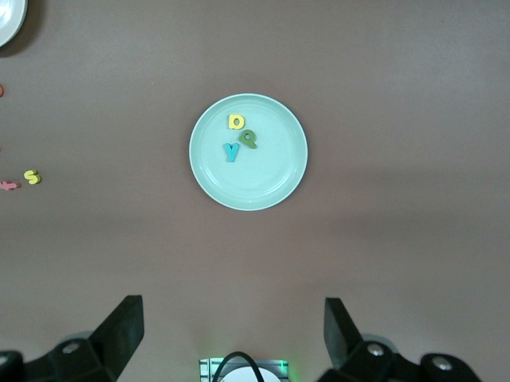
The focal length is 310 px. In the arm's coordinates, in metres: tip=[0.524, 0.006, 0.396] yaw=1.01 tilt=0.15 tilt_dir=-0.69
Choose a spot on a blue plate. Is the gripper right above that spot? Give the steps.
Blue plate: pixel (245, 178)
Spot straight below the gripper: (252, 166)
Offset right in the picture ≈ -0.014 m
Offset up in the picture ≈ -0.022 m
Picture right, in the arm's axes = (cos(yaw), sin(yaw)) = (cos(1.01), sin(1.01)) = (0.532, 0.847)
Picture up, in the arm's axes = (-sin(yaw), cos(yaw)) = (-0.847, 0.532)
Move = offset right · picture right + offset up · picture up = -0.014 · (0.532, 0.847) + (-0.022) · (-0.847, 0.532) = (0.011, -0.024) m
Goal = tip + move = (0.524, 0.006) + (0.011, -0.024) = (0.535, -0.018) m
Length of the move = √(0.011² + (-0.024)²) = 0.026 m
Lined up (within 0.02 m)? 0.026 ≥ 0.02, so no
